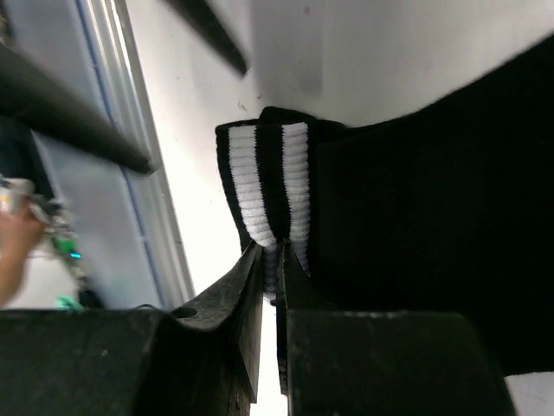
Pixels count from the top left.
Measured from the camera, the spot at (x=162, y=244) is 12.1 inches away.
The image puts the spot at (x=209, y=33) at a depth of 3.4 inches.
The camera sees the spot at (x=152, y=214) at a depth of 11.9 inches.
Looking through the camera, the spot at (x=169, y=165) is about 9.8 inches away.
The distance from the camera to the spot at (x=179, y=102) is 8.2 inches.
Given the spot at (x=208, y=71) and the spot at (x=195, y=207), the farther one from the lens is the spot at (x=195, y=207).
